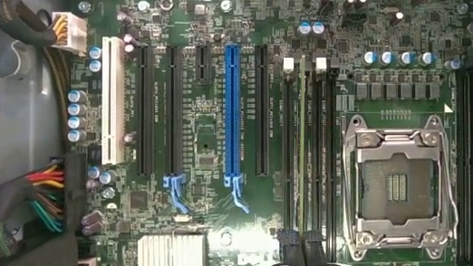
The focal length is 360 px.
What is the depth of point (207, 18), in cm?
25.6
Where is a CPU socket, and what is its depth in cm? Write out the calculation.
Pixel: (397, 197)
Opposite edges: (398, 129), (400, 247)
Span in pixels = √((400 - 398)² + (247 - 129)²) = 118 px
Physical span ≈ 8.4 cm
Distance from the camera = focal length · physical span / span in pixels = 360 · 8.4 / 118 = 25.6 cm
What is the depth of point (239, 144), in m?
0.25
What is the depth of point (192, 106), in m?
0.26
